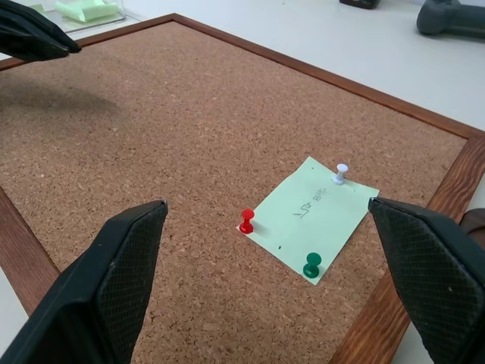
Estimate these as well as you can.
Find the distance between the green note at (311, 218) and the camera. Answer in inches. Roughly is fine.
Maybe 6 in.

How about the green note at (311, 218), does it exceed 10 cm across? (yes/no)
no

